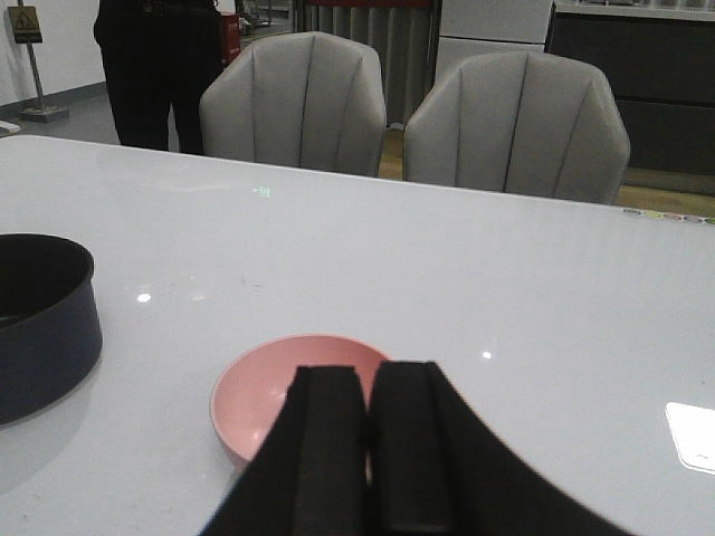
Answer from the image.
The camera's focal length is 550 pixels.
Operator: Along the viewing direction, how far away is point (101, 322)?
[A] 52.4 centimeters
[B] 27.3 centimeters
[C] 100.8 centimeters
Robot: A
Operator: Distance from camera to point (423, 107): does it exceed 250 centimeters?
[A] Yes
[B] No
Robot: B
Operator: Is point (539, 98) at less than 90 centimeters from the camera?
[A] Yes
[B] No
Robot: B
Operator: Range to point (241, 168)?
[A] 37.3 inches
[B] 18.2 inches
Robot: A
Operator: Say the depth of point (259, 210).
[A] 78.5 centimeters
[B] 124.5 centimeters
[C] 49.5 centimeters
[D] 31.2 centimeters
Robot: A
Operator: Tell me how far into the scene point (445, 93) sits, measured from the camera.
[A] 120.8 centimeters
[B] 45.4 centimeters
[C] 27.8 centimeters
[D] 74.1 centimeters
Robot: A
